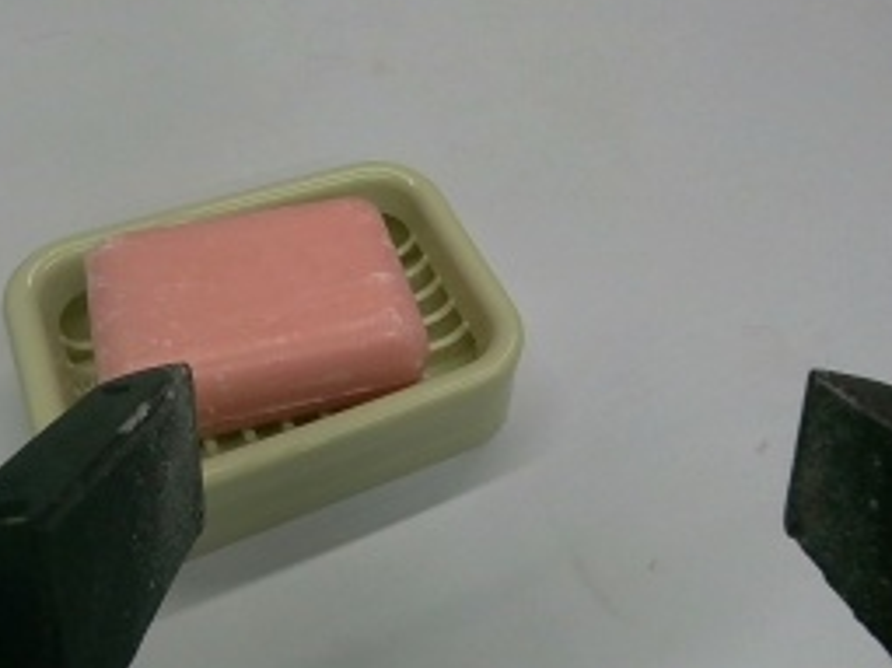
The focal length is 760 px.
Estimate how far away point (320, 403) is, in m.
0.18
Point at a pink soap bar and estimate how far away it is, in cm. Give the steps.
Location: (264, 295)
Edge pixels: (97, 346), (407, 293)
Apparent span = sqrt((407 - 97)^2 + (346 - 293)^2) = 314 px
Actual span: about 7.2 cm
Depth = focal length * actual span / apparent span = 760 * 7.2 / 314 = 17.4 cm
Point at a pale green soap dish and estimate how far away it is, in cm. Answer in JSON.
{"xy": [281, 466], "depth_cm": 17.7}
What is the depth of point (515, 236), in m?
0.26
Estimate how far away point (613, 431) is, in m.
0.22
